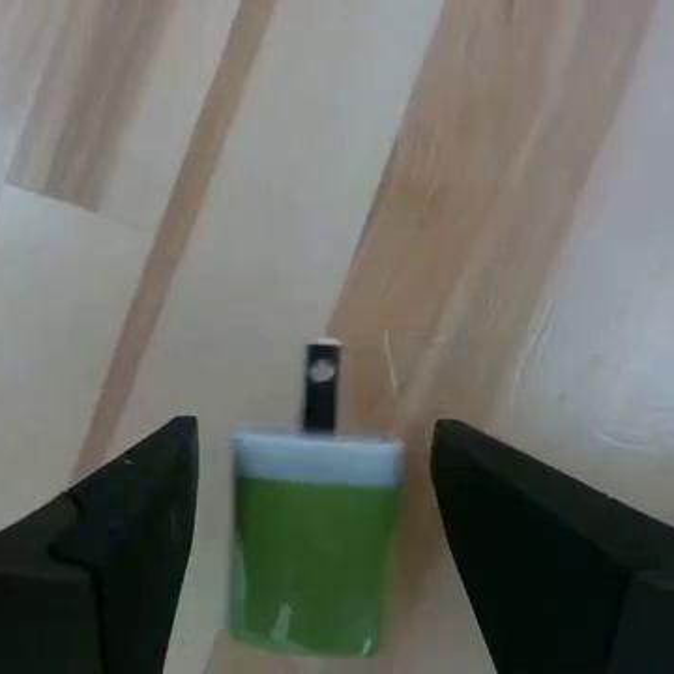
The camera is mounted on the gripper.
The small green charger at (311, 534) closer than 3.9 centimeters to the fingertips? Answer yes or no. yes
